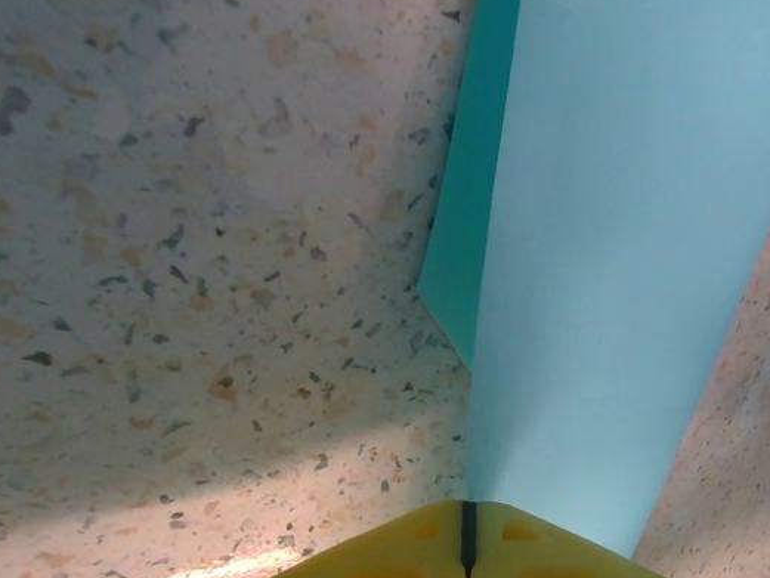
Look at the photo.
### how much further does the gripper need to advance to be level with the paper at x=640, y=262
Roughly 4.5 cm ahead of the tips.

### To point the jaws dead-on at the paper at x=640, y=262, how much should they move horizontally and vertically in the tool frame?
Move the gripper 3.5 cm right and 2.9 cm up.

